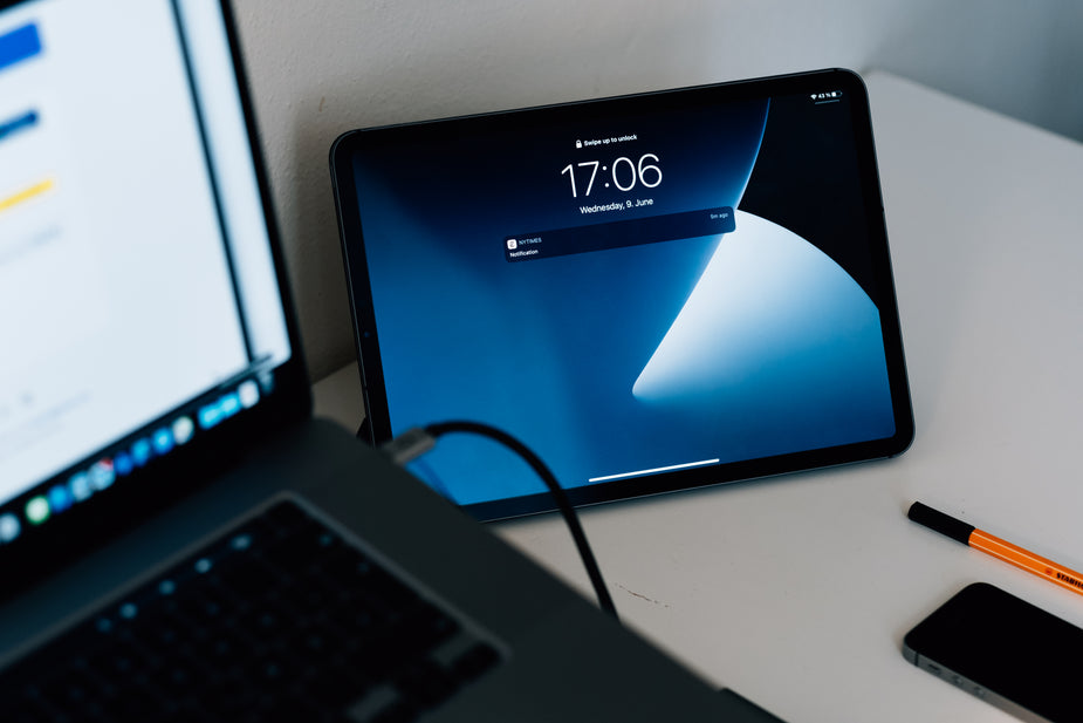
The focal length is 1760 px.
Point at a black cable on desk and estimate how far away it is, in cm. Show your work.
Location: (426, 442)
Endpoints: (429, 425), (616, 608)
Size in the image = sqrt((616 - 429)^2 + (608 - 425)^2) = 262 px
True size ≈ 9.7 cm
Distance = focal length * true size / size in the image = 1760 * 9.7 / 262 = 65.2 cm
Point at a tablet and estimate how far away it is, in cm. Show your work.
Location: (626, 291)
Endpoints: (350, 291), (889, 286)
Size in the image = sqrt((889 - 350)^2 + (291 - 286)^2) = 539 px
True size ≈ 23.7 cm
Distance = focal length * true size / size in the image = 1760 * 23.7 / 539 = 77.4 cm
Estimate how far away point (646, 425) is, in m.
0.77
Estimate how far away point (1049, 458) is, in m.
0.80
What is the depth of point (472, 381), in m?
0.76
